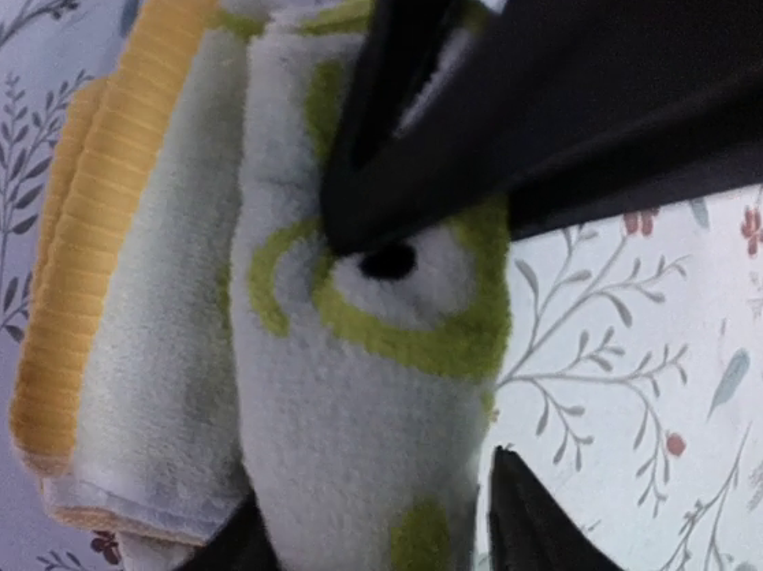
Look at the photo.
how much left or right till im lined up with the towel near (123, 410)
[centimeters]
left 5.2

